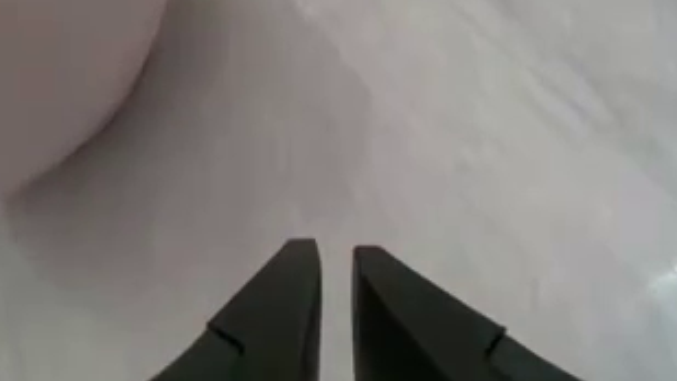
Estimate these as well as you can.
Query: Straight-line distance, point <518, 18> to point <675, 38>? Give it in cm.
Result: 3.2
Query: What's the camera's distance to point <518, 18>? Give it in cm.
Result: 16.2
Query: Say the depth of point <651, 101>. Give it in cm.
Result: 14.3
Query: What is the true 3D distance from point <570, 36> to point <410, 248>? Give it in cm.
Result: 5.7
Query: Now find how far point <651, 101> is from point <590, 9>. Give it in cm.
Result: 2.6
